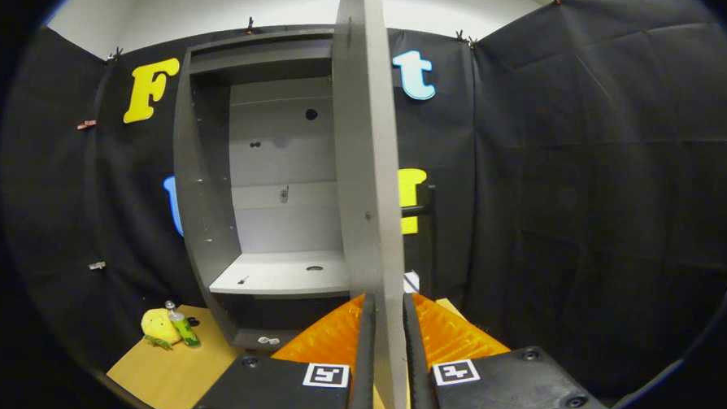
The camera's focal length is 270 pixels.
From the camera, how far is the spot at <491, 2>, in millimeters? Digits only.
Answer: 965
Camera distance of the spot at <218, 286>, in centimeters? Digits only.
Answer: 49.7
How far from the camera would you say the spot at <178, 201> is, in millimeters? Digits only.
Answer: 428
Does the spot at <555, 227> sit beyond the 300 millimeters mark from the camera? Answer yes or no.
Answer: Yes
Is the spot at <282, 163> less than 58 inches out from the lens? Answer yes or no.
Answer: Yes
